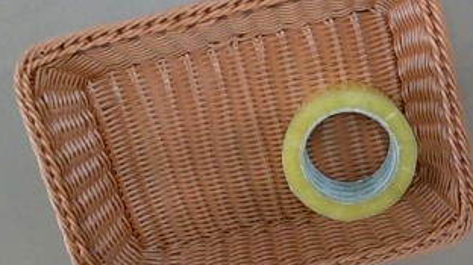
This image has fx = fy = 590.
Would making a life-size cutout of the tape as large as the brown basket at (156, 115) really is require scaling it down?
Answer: No
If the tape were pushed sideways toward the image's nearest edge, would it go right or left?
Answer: Right
